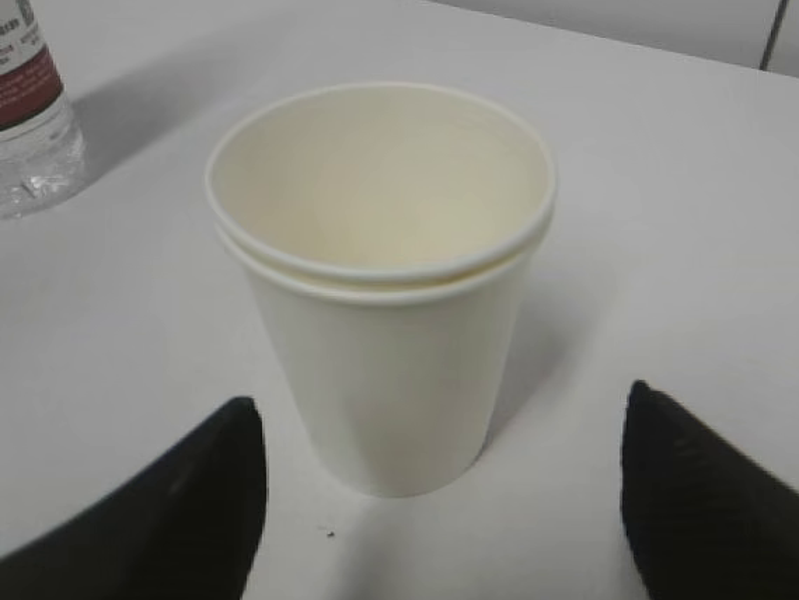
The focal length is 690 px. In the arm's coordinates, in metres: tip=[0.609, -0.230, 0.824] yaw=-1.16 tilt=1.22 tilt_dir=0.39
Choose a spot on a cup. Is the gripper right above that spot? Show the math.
Cup: at (386, 279)
Spot straight below the gripper: (430, 593)
Offset right in the image: about -0.011 m
Offset up in the image: about 0.021 m
Image right, in the arm's axes = (cos(yaw), sin(yaw)) = (cos(-1.16), sin(-1.16)) = (0.399, -0.917)
Image up, in the arm's axes = (-sin(yaw), cos(yaw)) = (0.917, 0.399)
Move = offset right * image right + offset up * image up = -0.011 * (0.399, -0.917) + 0.021 * (0.917, 0.399) = (0.015, 0.018) m
New position = tip + move = (0.609, -0.230) + (0.015, 0.018) = (0.624, -0.212) m
Distance to move = sqrt(0.015^2 + 0.018^2) = 0.023 m
Lined up (within 0.02 m)? 0.023 >= 0.02, so no
